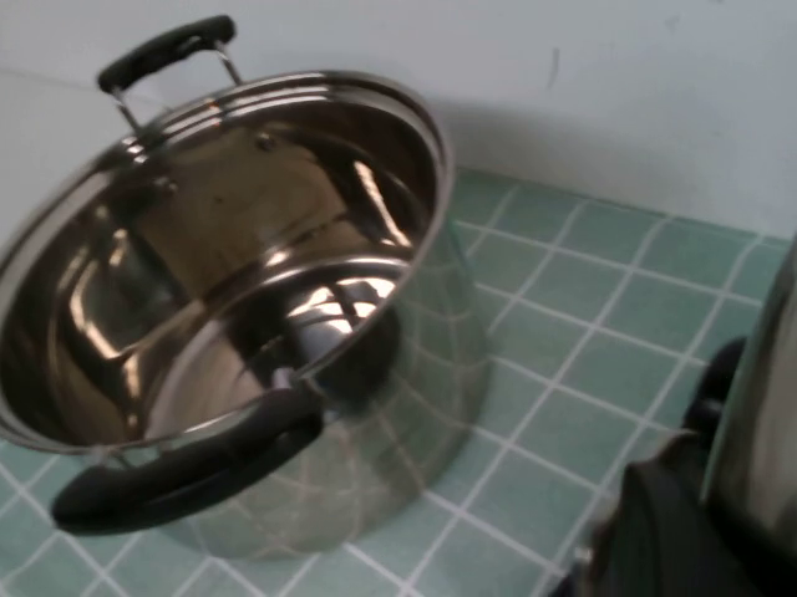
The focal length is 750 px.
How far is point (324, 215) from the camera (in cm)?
44.1
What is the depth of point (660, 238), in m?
0.405
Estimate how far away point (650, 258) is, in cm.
39.9
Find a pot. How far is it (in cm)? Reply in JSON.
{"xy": [242, 326], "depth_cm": 45.3}
